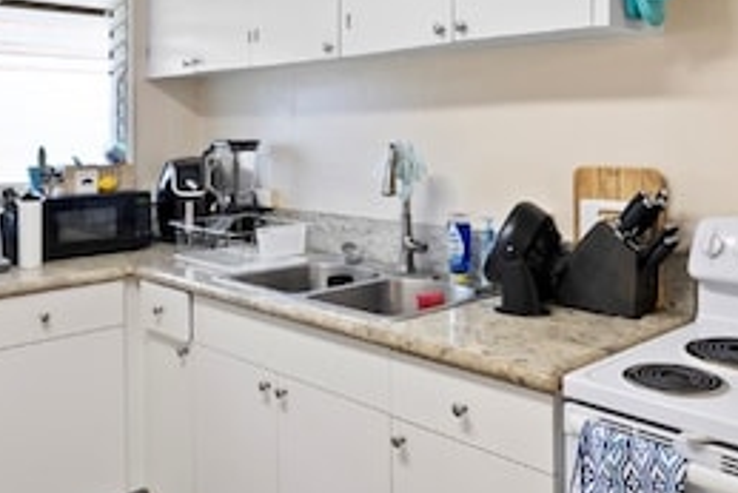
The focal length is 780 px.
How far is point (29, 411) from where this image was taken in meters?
2.61

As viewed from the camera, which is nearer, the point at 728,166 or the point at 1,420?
the point at 728,166

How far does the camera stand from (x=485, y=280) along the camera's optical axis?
2.27m

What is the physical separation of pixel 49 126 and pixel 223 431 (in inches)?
59.8

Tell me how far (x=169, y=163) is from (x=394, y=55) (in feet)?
4.05

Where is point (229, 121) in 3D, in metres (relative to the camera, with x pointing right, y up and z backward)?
(-0.62, 0.58, -3.44)

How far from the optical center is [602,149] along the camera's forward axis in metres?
2.13

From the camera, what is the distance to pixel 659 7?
1818 millimetres

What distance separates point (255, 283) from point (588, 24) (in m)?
1.36

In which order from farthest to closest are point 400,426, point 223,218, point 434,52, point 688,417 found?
1. point 223,218
2. point 434,52
3. point 400,426
4. point 688,417

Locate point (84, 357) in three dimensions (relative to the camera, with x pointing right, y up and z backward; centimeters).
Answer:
(-95, -35, -270)

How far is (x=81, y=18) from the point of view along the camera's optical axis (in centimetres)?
321

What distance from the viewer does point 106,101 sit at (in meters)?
3.34

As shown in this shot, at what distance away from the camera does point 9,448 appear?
8.48 ft

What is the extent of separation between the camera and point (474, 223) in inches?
93.7

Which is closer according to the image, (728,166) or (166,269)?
(728,166)

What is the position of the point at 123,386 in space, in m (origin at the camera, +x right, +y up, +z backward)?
(-0.84, -0.46, -2.80)

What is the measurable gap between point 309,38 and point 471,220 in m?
0.81

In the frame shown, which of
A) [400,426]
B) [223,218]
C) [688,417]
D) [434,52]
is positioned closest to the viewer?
[688,417]

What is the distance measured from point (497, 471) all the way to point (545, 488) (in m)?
0.12

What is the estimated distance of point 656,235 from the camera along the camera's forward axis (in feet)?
6.30

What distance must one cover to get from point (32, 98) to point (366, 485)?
2.10m
